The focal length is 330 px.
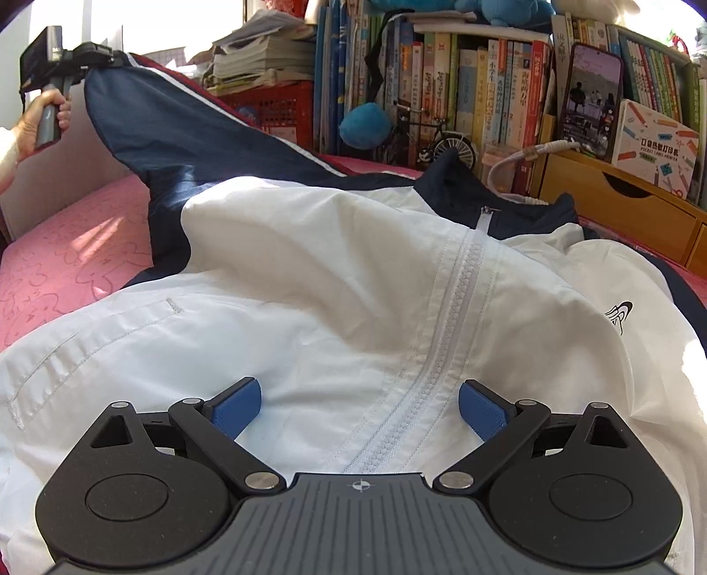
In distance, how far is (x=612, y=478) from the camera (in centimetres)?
4.5

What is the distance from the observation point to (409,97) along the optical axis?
1.428 ft

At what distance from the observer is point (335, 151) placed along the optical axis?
0.515 metres

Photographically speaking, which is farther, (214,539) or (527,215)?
(527,215)

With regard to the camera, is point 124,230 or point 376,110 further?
point 376,110

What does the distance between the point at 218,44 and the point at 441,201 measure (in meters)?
0.584

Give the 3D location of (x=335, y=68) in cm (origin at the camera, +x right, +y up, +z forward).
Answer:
(-4.2, 37.5, 42.9)

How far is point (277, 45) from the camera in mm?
404

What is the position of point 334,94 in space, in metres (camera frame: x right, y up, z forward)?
(-0.043, 0.339, 0.457)

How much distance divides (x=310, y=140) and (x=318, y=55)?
0.154m

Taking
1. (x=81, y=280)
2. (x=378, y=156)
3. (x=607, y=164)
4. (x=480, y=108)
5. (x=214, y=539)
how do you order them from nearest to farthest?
(x=214, y=539), (x=81, y=280), (x=607, y=164), (x=480, y=108), (x=378, y=156)

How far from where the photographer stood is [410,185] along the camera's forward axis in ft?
1.148

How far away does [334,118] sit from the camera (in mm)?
482

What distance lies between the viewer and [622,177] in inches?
11.53

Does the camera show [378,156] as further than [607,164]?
Yes

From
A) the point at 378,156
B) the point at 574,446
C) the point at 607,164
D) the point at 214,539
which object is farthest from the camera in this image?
the point at 378,156

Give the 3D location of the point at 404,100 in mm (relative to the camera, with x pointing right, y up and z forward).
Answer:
(66, 315, 440)

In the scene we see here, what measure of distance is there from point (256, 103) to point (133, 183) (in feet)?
0.919

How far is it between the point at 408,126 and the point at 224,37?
41.9 centimetres

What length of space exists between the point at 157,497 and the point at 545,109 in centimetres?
48.7

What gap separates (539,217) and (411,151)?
24.4 cm

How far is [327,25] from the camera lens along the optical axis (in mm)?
386

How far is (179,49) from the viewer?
0.516 metres
